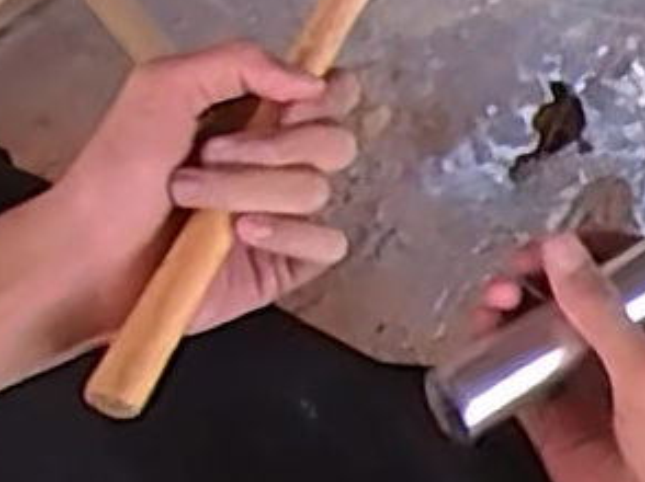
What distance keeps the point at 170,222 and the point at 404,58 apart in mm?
259

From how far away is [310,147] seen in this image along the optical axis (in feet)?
1.793

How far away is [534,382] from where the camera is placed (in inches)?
21.43

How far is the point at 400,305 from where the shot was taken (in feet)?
2.348

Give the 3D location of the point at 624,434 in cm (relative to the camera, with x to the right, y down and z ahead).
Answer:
(11.2, 7.2, 52.1)

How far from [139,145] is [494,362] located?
0.519ft

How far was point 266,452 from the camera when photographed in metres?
0.557

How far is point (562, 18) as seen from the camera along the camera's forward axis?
77.0 centimetres

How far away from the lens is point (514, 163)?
74.0 cm

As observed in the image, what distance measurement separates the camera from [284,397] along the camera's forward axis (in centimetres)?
57.0

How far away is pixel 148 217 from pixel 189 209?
0.016 metres

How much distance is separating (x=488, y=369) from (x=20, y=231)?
0.183 meters

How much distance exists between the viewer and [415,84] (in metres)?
0.760

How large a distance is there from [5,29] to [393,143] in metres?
0.224

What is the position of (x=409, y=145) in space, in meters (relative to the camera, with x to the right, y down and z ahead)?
(0.046, -0.051, 0.744)

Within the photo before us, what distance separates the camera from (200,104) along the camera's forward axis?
0.548 meters

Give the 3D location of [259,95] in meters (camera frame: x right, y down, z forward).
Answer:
(-0.024, -0.057, 0.546)
